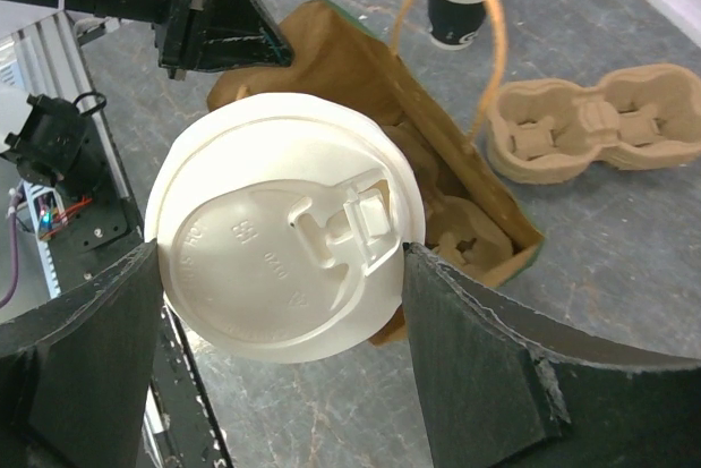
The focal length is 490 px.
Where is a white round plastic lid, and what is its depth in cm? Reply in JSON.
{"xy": [285, 207], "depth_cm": 14.1}
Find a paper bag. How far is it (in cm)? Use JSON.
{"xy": [345, 70], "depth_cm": 39.8}
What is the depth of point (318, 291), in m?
0.15
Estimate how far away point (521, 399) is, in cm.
7.1
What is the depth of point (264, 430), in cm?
49.4
